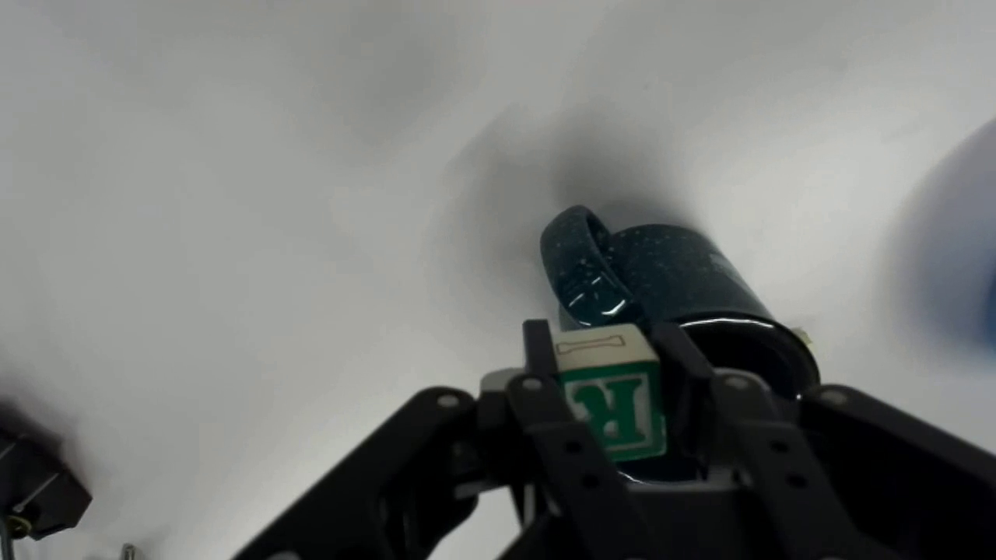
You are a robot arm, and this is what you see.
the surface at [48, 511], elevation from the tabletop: 2.8 cm.
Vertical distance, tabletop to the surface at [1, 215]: 0.0 cm.
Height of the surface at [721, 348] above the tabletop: 9.6 cm.
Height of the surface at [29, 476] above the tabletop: 2.4 cm.
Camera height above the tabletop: 26.6 cm.
